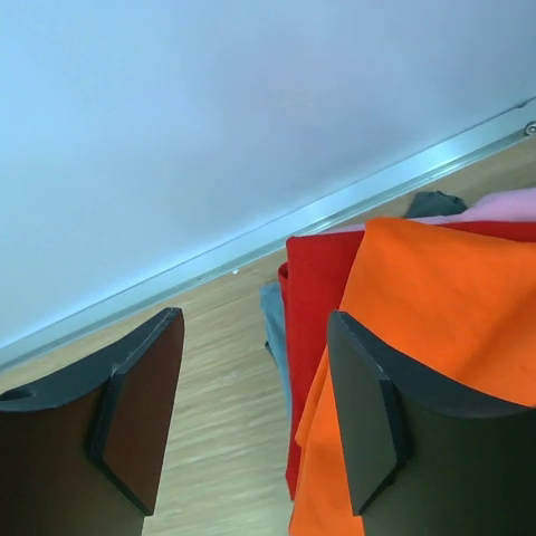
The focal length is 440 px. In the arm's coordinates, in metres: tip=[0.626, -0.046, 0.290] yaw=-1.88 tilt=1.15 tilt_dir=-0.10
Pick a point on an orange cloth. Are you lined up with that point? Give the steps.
Orange cloth: pixel (508, 317)
Going straight down, the gripper lands at: (382, 353)
Gap right in the picture ≈ 0.093 m
Gap up in the picture ≈ 0.016 m
Picture right, in the arm's axes = (cos(yaw), sin(yaw)) = (cos(-1.88), sin(-1.88)) = (-0.304, -0.953)
Picture up, in the arm's axes = (-sin(yaw), cos(yaw)) = (0.953, -0.304)
Move = gap right * picture right + gap up * picture up = 0.093 * (-0.304, -0.953) + 0.016 * (0.953, -0.304) = (-0.013, -0.093) m
Target = tip + move = (0.626, -0.046) + (-0.013, -0.093) = (0.613, -0.139) m
Distance to move = sqrt((-0.013)^2 + (-0.093)^2) = 0.094 m
Lined up (within 0.02 m)? 0.094 >= 0.02, so no
